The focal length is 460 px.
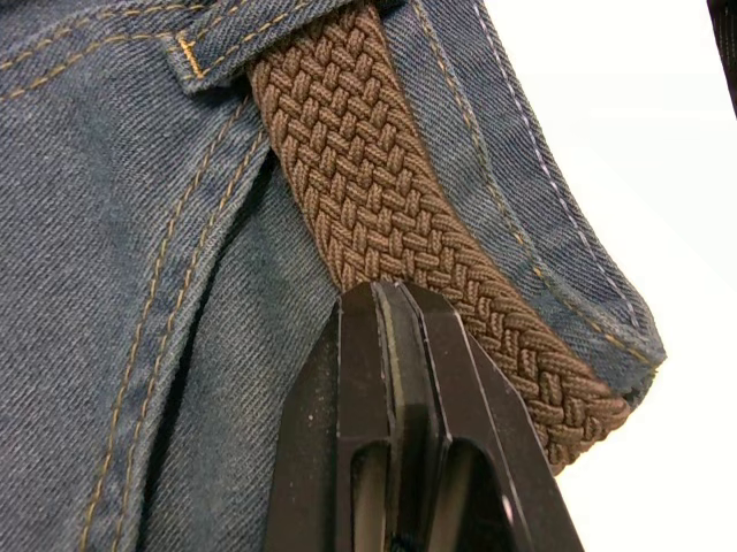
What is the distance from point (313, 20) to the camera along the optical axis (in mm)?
90

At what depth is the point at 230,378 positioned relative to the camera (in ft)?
0.288

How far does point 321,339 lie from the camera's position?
71mm

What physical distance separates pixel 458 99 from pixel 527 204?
29mm

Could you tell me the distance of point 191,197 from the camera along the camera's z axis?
91 millimetres

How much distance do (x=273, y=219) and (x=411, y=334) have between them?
4.3cm

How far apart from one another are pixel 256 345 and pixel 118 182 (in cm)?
4.4

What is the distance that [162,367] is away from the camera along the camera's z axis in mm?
84

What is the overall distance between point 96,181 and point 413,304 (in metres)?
0.070

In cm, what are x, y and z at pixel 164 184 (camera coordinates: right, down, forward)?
(-4.1, -1.8, 9.1)

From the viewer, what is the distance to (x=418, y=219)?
9.3 cm

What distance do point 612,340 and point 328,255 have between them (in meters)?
0.062

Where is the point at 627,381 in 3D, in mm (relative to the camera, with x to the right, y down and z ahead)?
(56, 23, 95)

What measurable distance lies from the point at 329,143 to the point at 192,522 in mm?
76

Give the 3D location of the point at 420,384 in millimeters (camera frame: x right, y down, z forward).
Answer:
(8, 16, 64)

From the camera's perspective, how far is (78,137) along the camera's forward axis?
0.093m

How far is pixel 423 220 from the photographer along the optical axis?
0.304 ft

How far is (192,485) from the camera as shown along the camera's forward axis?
83 millimetres
